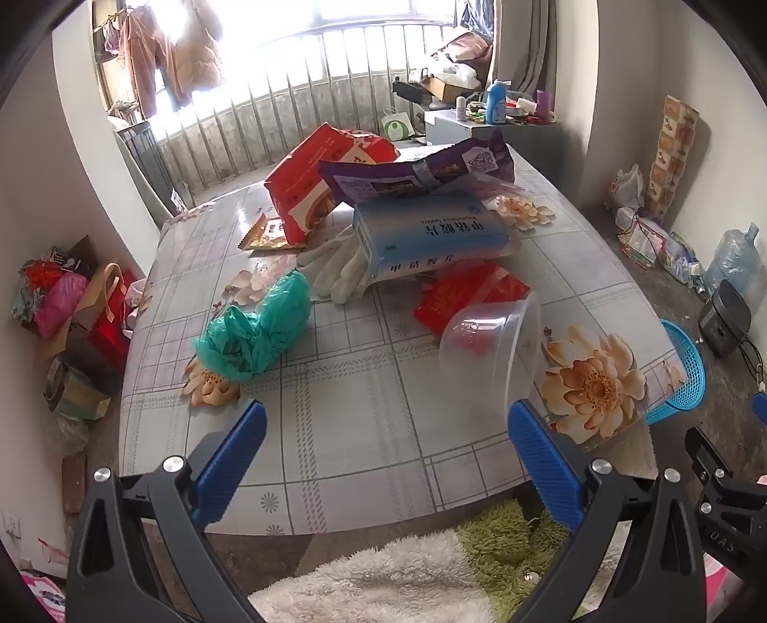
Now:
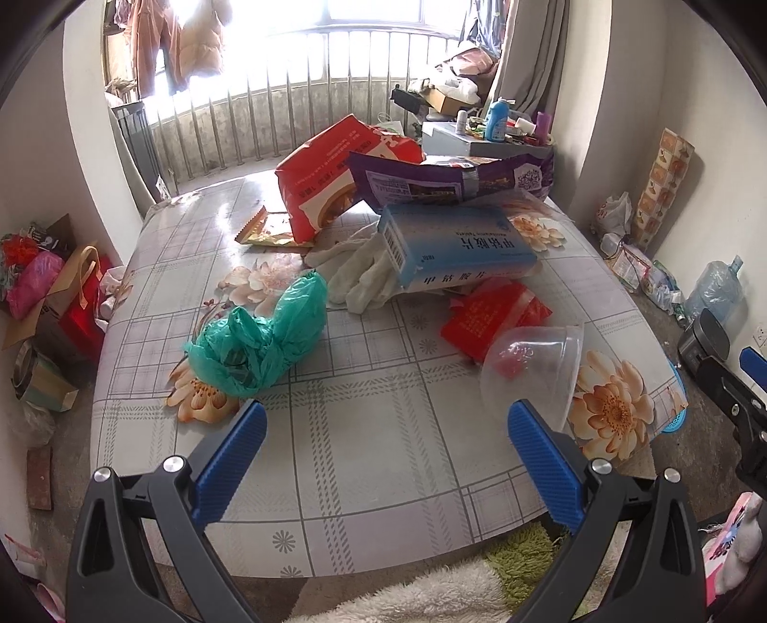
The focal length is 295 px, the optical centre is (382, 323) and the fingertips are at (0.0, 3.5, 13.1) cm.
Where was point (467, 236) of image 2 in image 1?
[433, 223]
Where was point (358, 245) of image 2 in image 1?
[342, 242]
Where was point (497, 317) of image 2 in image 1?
[463, 297]
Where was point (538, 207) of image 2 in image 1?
[504, 187]
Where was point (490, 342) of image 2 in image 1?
[448, 321]
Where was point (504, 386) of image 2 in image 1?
[463, 362]
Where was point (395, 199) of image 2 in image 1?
[365, 197]
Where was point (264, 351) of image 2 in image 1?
[254, 340]
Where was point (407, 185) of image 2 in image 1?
[370, 184]
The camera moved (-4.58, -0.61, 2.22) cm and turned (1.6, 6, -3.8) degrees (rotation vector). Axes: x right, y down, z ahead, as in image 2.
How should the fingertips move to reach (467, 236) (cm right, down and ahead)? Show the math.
In image 1: (433, 223)
Lens distortion: small
With the camera's turn undone = (433, 223) rotated by (-1.6, -6, 3.8) degrees = (407, 236)
Disparity in x = 407 - 467 = -60 px
Pixels from centre = 407 - 382 = 25 px
Depth = (focal length * move right - pixels from centre * move ahead) / disparity = (295 * (-4.58) - 25 * 2.22) / (-60) = (-1351.1 - 55.5) / (-60) = -1406.6 / (-60) = 23.4 cm
Right of the camera ≈ 7.2 cm
Down from the camera ≈ -7.4 cm
Offset = (right, down, depth) - fingertips = (7.2, -7.4, 23.4) - (0.0, 3.5, 13.1) = (7.2, -10.9, 10.3) cm
Between the fingers? no
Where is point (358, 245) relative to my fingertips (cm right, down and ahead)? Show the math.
In image 1: (342, 242)
Lens distortion: small
With the camera's turn undone = (342, 242) rotated by (-1.6, -6, 3.8) degrees = (316, 246)
Disparity in x = 316 - 358 = -42 px
Pixels from centre = 316 - 382 = -66 px
Depth = (focal length * move right - pixels from centre * move ahead) / disparity = (295 * (-4.58) - (-66) * 2.22) / (-42) = (-1351.1 - (-146.52)) / (-42) = -1204.58 / (-42) = 28.7 cm
Right of the camera ≈ -2.4 cm
Down from the camera ≈ -7.7 cm
Offset = (right, down, depth) - fingertips = (-2.4, -7.7, 28.7) - (0.0, 3.5, 13.1) = (-2.4, -11.2, 15.6) cm
Between the fingers? no
